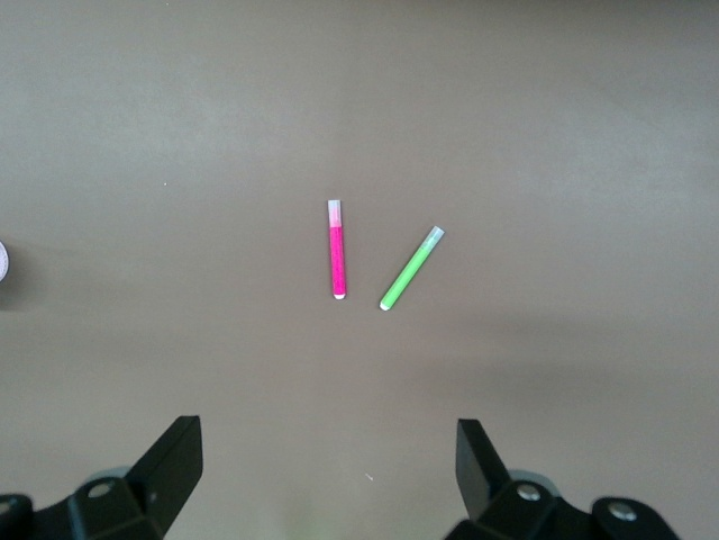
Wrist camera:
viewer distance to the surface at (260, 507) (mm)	658
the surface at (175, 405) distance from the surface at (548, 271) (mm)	564
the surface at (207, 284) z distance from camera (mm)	600
